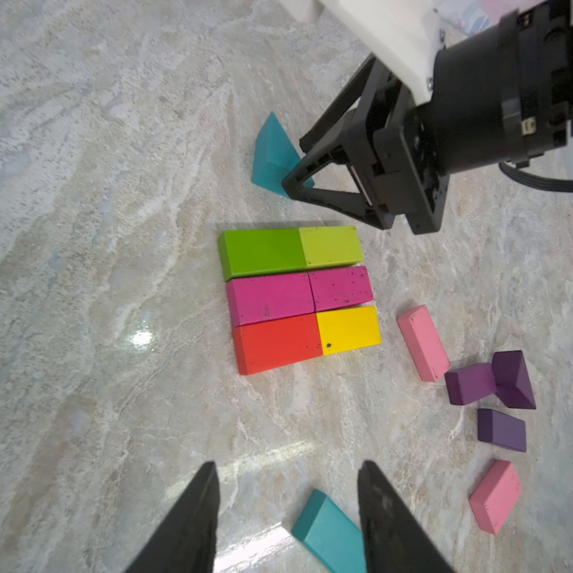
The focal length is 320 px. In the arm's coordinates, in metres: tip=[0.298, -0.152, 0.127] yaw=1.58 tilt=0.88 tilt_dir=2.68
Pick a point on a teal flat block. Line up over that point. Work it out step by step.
Teal flat block: pixel (327, 531)
Where the gripper would land: (197, 432)
Offset right in the picture ≈ 0.083 m
Offset up in the picture ≈ -0.058 m
Picture right, in the arm's axes = (cos(yaw), sin(yaw)) = (cos(1.58), sin(1.58)) = (-0.009, 1.000)
Picture up, in the arm's axes = (-sin(yaw), cos(yaw)) = (-1.000, -0.009)
Move = offset right × picture right + offset up × picture up = 0.083 × (-0.009, 1.000) + (-0.058) × (-1.000, -0.009) = (0.057, 0.084) m
New position = tip + move = (0.298, -0.152) + (0.057, 0.084) = (0.355, -0.068) m
Distance to move = √(0.057² + 0.084²) = 0.102 m
Lined up before the move (within 0.02 m)? 0.102 ≥ 0.02, so no
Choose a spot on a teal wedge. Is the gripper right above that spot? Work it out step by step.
Teal wedge: pixel (272, 154)
Where the gripper would land: (197, 432)
Offset right in the picture ≈ 0.033 m
Offset up in the picture ≈ 0.177 m
Picture right, in the arm's axes = (cos(yaw), sin(yaw)) = (cos(1.58), sin(1.58)) = (-0.009, 1.000)
Picture up, in the arm's axes = (-sin(yaw), cos(yaw)) = (-1.000, -0.009)
Move = offset right × picture right + offset up × picture up = 0.033 × (-0.009, 1.000) + 0.177 × (-1.000, -0.009) = (-0.177, 0.031) m
New position = tip + move = (0.298, -0.152) + (-0.177, 0.031) = (0.121, -0.121) m
Distance to move = √((-0.177)² + 0.031²) = 0.180 m
Lined up (within 0.02 m)? 0.180 ≥ 0.02, so no
